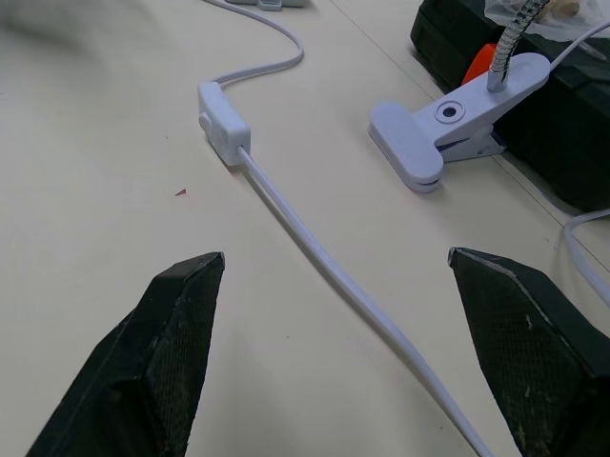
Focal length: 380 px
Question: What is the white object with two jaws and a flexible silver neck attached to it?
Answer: A clip-on clamp base, likely of a lamp

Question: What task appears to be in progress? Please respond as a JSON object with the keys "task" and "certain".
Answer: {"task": "positioning the open gripper over a white cable, possibly to grasp it", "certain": false}

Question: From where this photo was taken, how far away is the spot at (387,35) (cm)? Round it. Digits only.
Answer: 40

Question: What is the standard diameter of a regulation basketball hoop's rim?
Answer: 18 inches (about 46 cm)

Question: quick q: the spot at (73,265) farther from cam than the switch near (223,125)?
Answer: no

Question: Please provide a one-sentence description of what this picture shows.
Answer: Two dark gripper fingers extend over a pale tabletop on which lie a white cable with an inline control, a white clamp with a flexible metal neck, and a black case-like object.

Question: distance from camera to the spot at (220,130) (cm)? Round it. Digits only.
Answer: 21

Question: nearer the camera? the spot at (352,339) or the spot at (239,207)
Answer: spot at (352,339)

